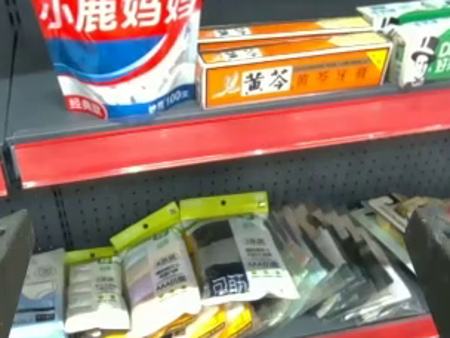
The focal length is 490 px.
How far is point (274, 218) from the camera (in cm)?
88.9
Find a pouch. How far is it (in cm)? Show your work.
Position in the image: (114, 39)
Opposite edges: (49, 48), (197, 48)
Span in the image = 197 - 49 = 148 px
True span: about 12.8 cm
Depth = focal length * true span / span in the image = 490 * 12.8 / 148 = 42.4 cm
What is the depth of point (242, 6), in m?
0.678
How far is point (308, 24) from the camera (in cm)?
49.7
